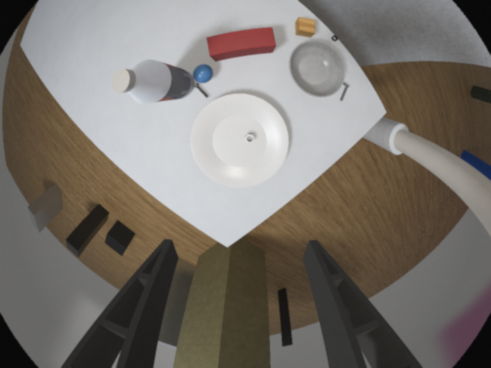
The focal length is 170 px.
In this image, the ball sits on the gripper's left.
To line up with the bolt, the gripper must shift left.
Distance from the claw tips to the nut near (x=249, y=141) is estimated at 0.290 m.
